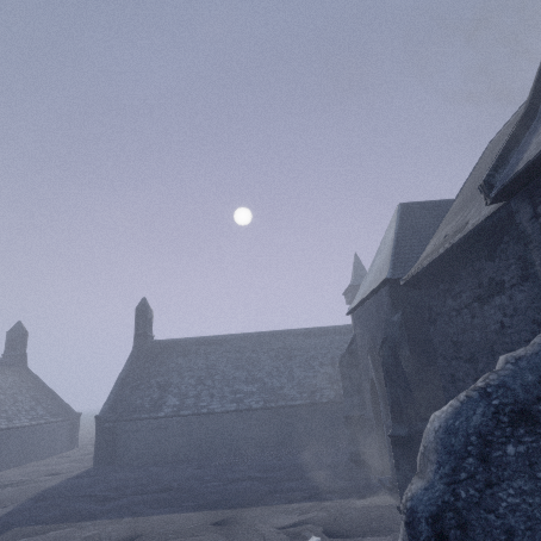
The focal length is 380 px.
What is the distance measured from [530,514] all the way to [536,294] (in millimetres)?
4328

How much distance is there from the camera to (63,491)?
62.7ft

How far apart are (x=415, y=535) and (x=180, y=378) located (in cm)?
2771

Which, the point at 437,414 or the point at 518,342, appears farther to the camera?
the point at 518,342

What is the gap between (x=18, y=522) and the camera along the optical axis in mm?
14449

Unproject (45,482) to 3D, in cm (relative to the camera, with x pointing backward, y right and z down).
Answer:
(-2192, -1302, 1223)

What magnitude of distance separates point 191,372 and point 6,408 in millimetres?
15423

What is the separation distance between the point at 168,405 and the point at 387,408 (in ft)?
57.8

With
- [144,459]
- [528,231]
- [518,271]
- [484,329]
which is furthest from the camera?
[144,459]

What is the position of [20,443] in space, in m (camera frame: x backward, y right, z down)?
(-30.16, -19.95, 13.83)

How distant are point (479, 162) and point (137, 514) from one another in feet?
58.4

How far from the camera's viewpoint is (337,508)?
43.2ft

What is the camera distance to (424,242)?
16.4 metres

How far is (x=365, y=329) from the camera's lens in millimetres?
18199

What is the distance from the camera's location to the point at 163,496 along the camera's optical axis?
54.5ft

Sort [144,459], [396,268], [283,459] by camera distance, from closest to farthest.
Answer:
[396,268]
[283,459]
[144,459]

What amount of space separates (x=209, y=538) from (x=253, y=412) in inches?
618

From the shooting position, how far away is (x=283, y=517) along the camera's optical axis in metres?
12.7

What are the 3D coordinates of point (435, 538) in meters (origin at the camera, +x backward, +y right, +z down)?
(-4.27, 1.81, 2.95)

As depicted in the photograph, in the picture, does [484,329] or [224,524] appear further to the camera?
[224,524]

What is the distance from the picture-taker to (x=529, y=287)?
7496 millimetres

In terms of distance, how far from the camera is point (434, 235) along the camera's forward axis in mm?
12812

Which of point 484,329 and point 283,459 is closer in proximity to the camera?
point 484,329
